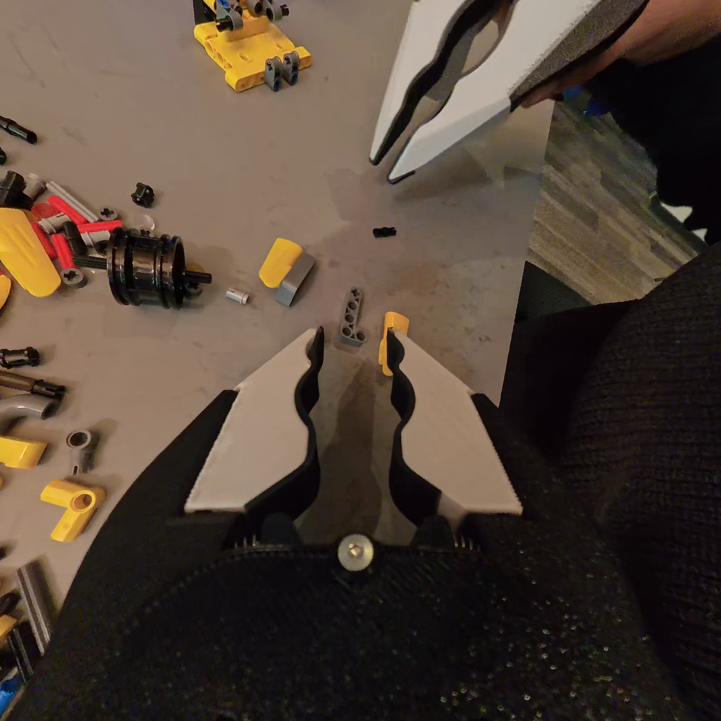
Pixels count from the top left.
**Work out how far pixel 653,178 is from the camera's viewpoint.**
245.8 centimeters

**Guess how far pixel 20,583 is from the lens.**
9.4 centimeters

**Report the depth value at pixel 518,110.**
31.7 centimeters

**From the camera, how far is pixel 402,473?**
7.1 centimeters

**Quick one: pixel 714,658 nearer the lens than pixel 350,187? Return a boolean.**
True

**How far is pixel 331,474 from where the picture was taken?**
14.3 centimeters

